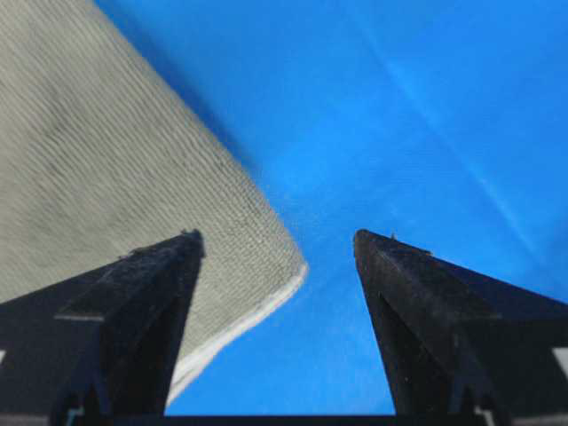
Question: distance camera the towel at (106, 160)
(Unit: cm) Leave out the unit.
Answer: 22.9

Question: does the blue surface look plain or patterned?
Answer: plain, with soft wrinkles

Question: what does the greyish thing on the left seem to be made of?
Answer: it looks like a soft, fuzzy fabric.

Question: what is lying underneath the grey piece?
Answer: the grey piece is lying on a bright blue surface that looks like cloth.

